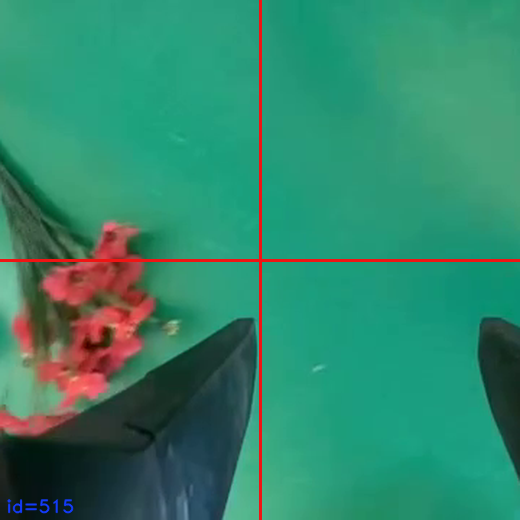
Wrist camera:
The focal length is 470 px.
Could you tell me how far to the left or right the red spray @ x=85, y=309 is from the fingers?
left: 17.0 centimetres
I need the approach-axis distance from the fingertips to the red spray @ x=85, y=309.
17.4 centimetres
